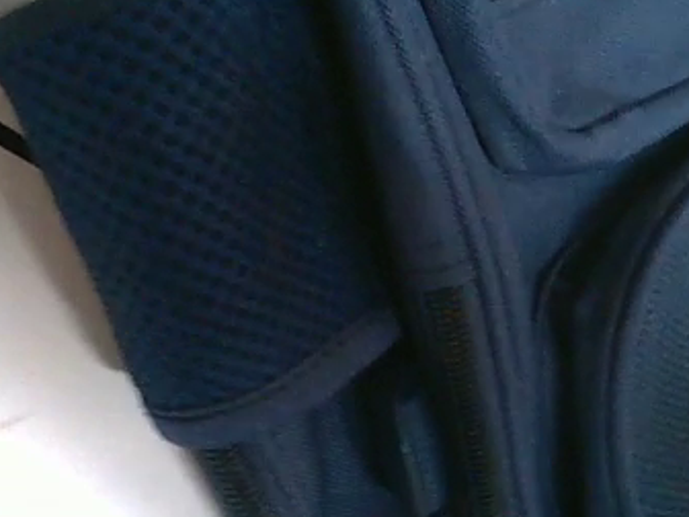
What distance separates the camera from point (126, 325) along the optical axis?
0.415 feet

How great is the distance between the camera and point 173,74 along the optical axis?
115 mm

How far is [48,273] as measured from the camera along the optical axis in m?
0.146

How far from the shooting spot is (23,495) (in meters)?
0.138

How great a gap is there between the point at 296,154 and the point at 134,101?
28 millimetres

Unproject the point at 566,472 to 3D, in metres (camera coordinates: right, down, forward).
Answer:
(0.046, 0.045, 0.168)

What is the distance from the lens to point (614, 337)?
0.157 meters

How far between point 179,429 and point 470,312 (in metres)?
0.055

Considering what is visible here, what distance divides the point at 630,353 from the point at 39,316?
11.1 cm

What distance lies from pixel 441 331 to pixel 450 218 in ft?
0.071

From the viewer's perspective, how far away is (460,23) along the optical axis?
13.6 centimetres

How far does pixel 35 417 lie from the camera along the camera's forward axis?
0.141 meters

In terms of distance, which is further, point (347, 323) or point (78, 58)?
point (347, 323)

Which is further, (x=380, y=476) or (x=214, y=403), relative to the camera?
(x=380, y=476)

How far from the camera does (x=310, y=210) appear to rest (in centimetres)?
13.4

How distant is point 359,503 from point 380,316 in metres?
0.038

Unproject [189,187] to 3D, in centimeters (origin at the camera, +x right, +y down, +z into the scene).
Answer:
(-2.3, -1.0, 11.9)

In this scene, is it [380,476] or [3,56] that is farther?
[380,476]

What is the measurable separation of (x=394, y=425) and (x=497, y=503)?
26 millimetres

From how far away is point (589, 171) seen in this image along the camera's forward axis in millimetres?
164

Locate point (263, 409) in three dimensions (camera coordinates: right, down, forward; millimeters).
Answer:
(-13, 25, 130)
